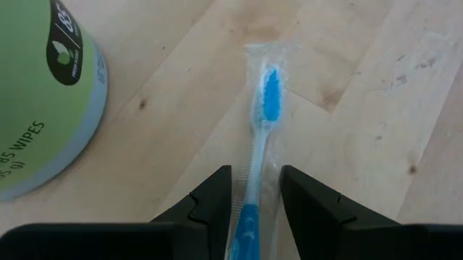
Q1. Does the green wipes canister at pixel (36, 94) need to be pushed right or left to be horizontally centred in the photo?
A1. right

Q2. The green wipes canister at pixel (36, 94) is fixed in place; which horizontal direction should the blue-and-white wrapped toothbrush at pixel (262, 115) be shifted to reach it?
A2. left

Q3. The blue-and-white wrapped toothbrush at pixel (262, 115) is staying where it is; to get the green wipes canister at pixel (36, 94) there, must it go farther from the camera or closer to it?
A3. farther

